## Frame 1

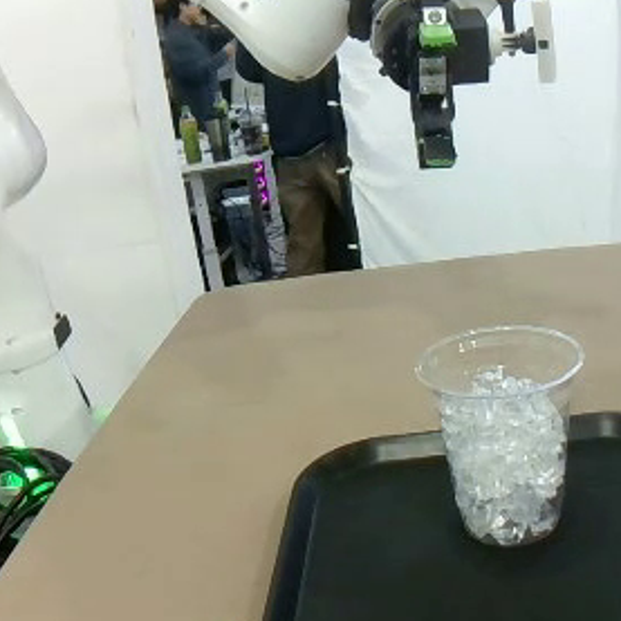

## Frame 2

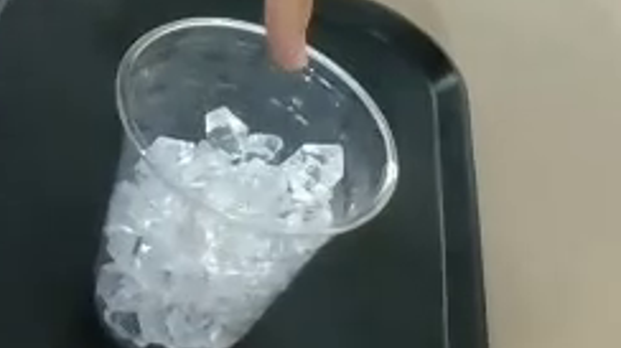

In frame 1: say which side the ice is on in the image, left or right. right
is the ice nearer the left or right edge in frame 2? left
